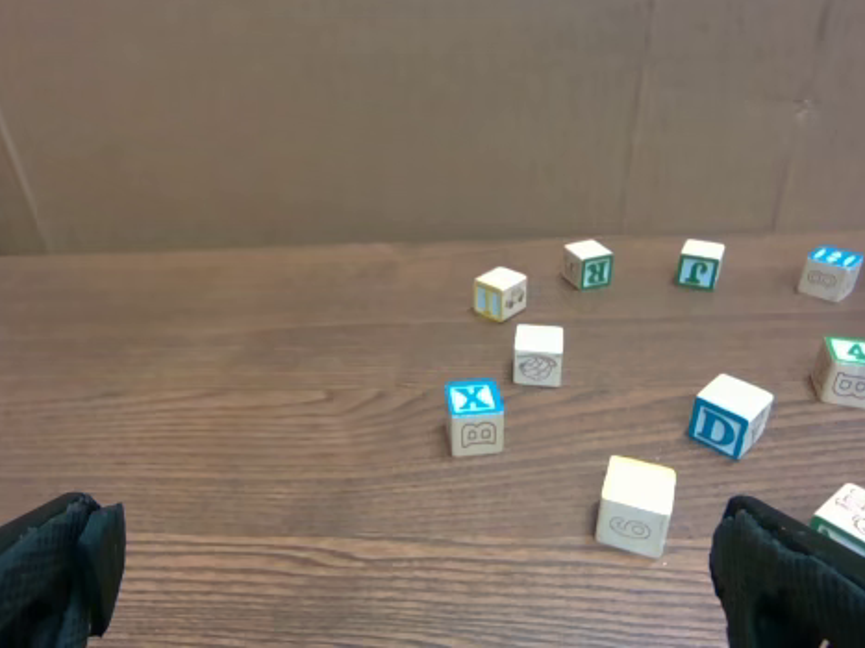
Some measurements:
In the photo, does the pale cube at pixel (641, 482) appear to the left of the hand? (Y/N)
N
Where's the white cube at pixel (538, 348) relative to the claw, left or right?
right
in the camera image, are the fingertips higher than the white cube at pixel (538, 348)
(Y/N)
N
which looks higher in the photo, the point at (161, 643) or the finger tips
the finger tips
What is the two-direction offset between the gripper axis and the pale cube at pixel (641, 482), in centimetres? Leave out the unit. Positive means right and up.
11.5, -12.0
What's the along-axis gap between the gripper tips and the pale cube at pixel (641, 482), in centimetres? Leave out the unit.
14.5
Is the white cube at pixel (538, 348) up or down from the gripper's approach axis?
down
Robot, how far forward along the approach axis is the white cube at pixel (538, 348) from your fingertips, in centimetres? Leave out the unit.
26.2
